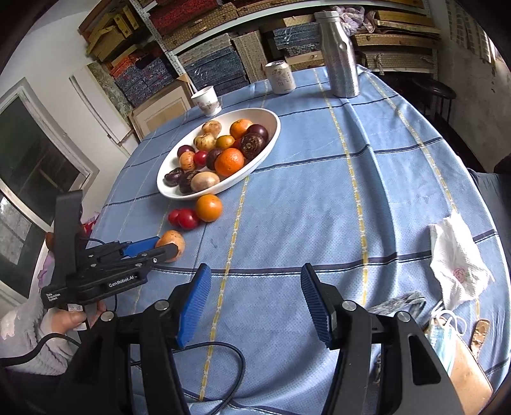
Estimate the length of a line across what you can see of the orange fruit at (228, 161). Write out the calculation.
Physical size ≈ 4.7 cm
Edges: (216, 171), (241, 152)
Size in pixels = √((241 − 216)² + (171 − 152)²) = 31 px
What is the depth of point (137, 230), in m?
0.348
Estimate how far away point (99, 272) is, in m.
0.133
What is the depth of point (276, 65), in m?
0.379
